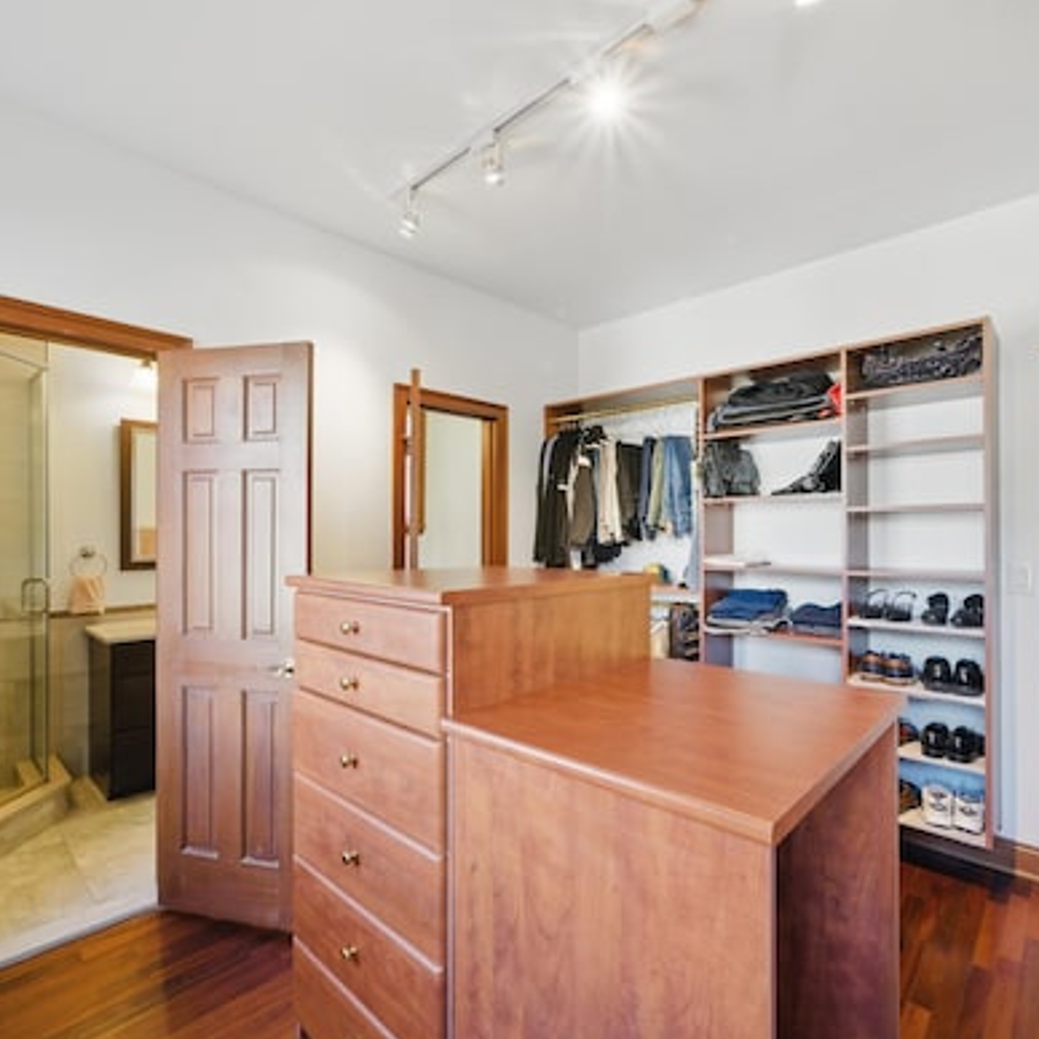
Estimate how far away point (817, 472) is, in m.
2.885
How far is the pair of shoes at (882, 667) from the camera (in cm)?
268.2
